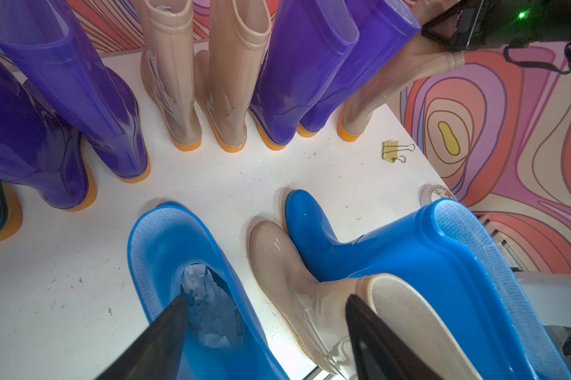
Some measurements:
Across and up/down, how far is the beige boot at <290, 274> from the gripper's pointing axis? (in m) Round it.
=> right 0.04 metres, then down 0.18 metres
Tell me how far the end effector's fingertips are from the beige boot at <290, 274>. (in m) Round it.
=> around 0.26 metres
